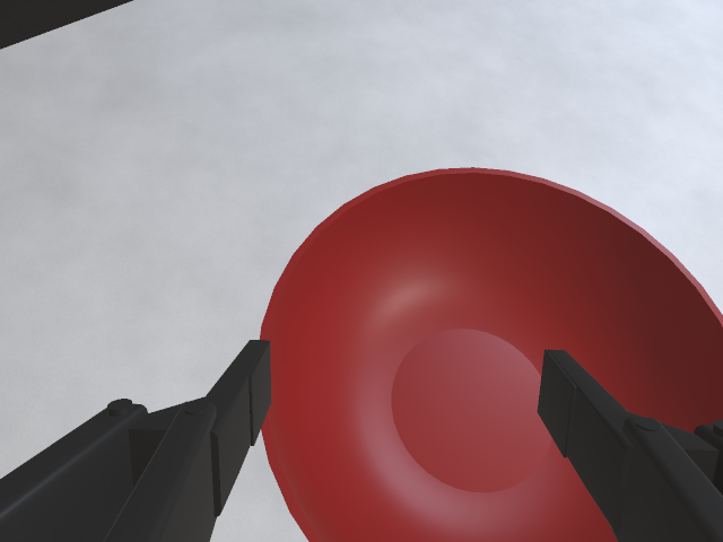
Check: the bowl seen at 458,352 lies to the left of the end effector? Return a boolean.
=> false
What does the arm have to do, in the gripper's frame, to bring its fingertips to pixel 6,150 in inches? No need to be exact. Don't use digits.
=> left by eight inches, up by two inches, forward by six inches
Gripper needs to go left or right to reach pixel 224,320?
=> left
How far off is pixel 224,320 from whoever took this picture in inches? No need to be exact. Don't use digits.
=> ten inches
sideways move needed to align with pixel 115,353 in inches? No need to be exact. Don't use digits.
=> left by five inches
Along the line the hand is pointing, how far ahead of the fingertips does the bowl lie in inches? No need to be exact. Don't use digits.
=> four inches
